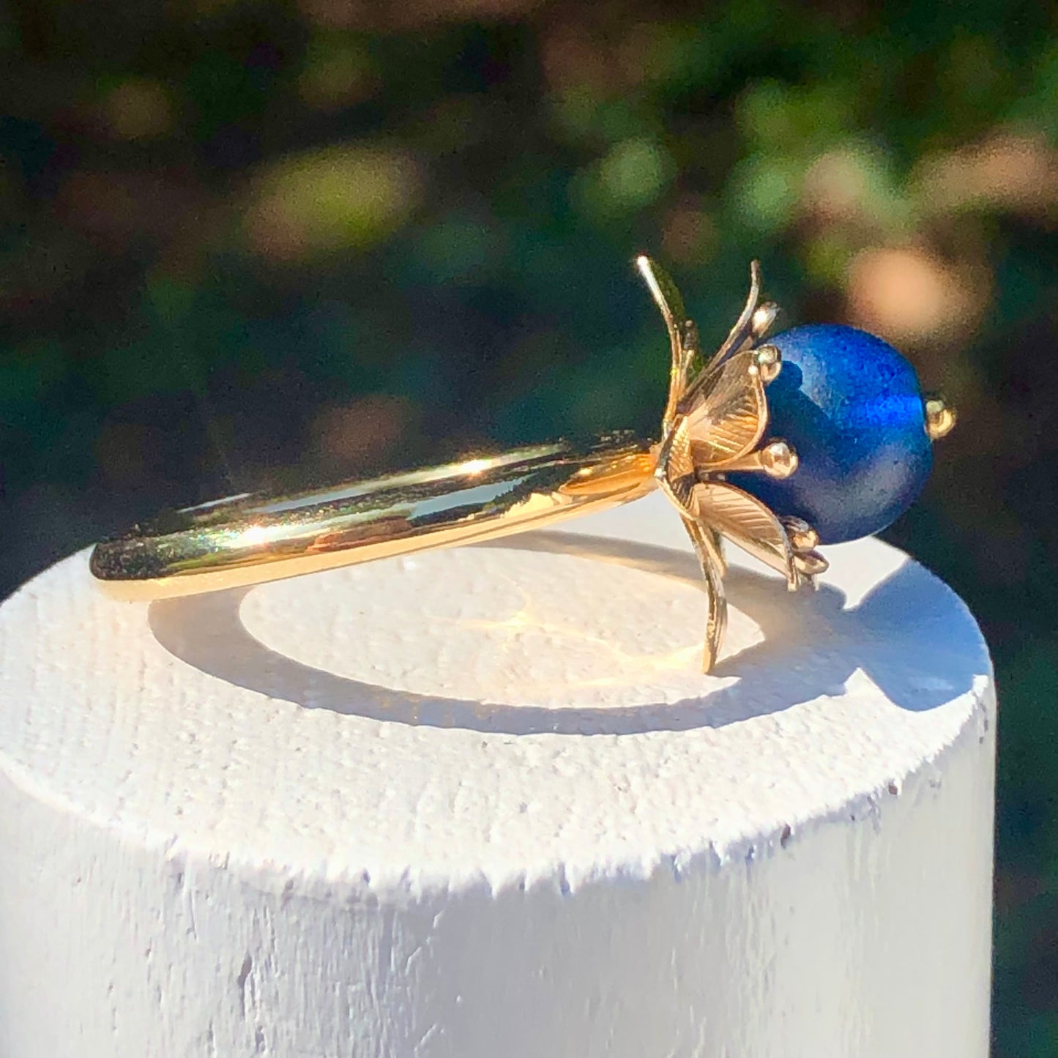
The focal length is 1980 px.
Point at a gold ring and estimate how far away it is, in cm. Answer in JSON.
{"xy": [713, 466], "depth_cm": 7.2}
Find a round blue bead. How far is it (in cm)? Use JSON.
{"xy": [843, 433], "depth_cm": 7.1}
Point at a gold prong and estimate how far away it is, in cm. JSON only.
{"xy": [766, 460], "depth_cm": 7.0}
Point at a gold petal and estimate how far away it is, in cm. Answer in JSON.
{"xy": [711, 589], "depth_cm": 7.2}
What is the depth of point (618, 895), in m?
0.059
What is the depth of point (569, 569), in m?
0.080
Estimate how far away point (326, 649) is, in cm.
7.3
